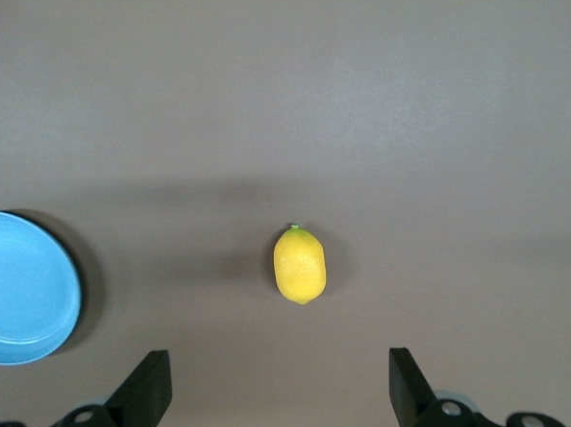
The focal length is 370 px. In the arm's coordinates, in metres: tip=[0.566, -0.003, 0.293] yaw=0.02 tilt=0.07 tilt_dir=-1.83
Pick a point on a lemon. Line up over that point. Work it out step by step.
Lemon: pixel (299, 264)
Where the gripper would land: (297, 227)
Gap right in the image ≈ 0.002 m
Gap up in the image ≈ -0.035 m
Image right, in the arm's axes = (cos(yaw), sin(yaw)) = (cos(0.02), sin(0.02)) = (1.000, 0.020)
Image up, in the arm's axes = (-sin(yaw), cos(yaw)) = (-0.020, 1.000)
Move = gap right × image right + gap up × image up = 0.002 × (1.000, 0.020) + (-0.035) × (-0.020, 1.000) = (0.003, -0.035) m
New position = tip + move = (0.566, -0.003) + (0.003, -0.035) = (0.569, -0.038) m
Length of the move = √(0.003² + (-0.035)²) = 0.035 m
Lined up before moving (within 0.02 m)? 0.035 ≥ 0.02, so no
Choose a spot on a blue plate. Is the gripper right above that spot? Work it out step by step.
Blue plate: pixel (37, 276)
Where the gripper would land: (297, 227)
Gap right in the image ≈ -0.330 m
Gap up in the image ≈ -0.062 m
Image right, in the arm's axes = (cos(yaw), sin(yaw)) = (cos(0.02), sin(0.02)) = (1.000, 0.020)
Image up, in the arm's axes = (-sin(yaw), cos(yaw)) = (-0.020, 1.000)
Move = gap right × image right + gap up × image up = -0.330 × (1.000, 0.020) + (-0.062) × (-0.020, 1.000) = (-0.329, -0.069) m
New position = tip + move = (0.566, -0.003) + (-0.329, -0.069) = (0.237, -0.072) m
Length of the move = √((-0.329)² + (-0.069)²) = 0.336 m
Lined up (within 0.02 m)? 0.336 ≥ 0.02, so no
